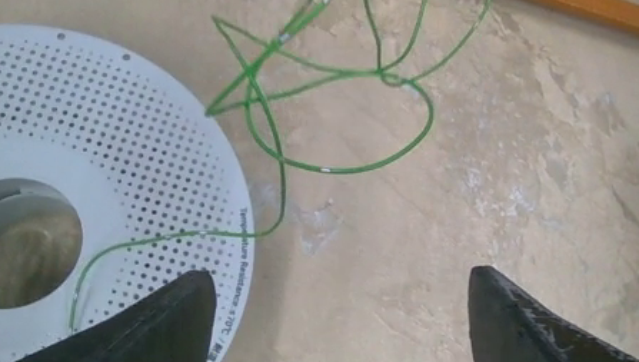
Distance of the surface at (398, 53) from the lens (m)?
0.403 meters
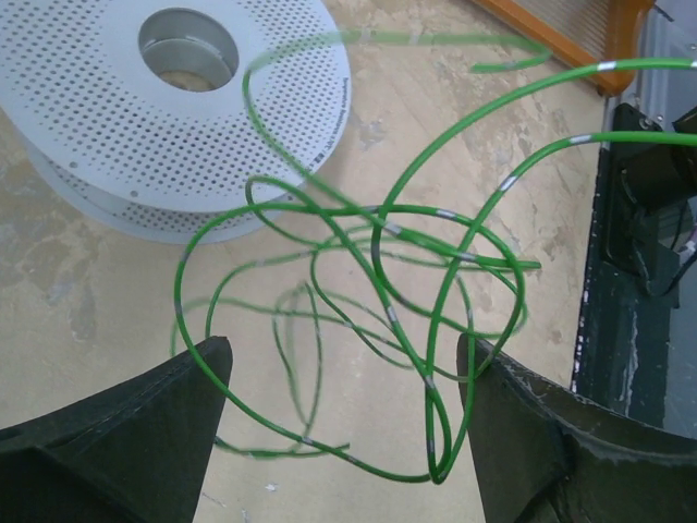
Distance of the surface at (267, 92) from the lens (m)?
0.284 meters
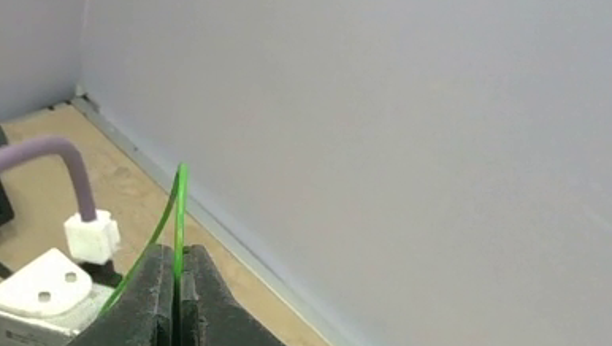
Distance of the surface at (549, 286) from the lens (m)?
0.645 meters
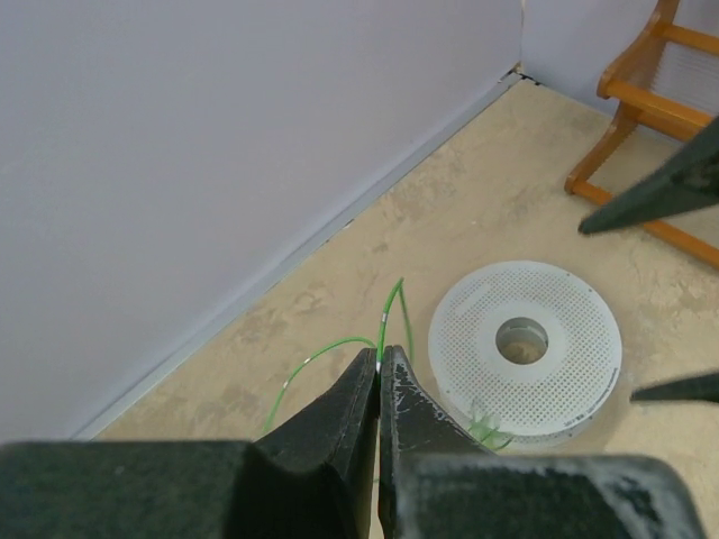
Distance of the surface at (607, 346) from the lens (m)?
0.469 meters
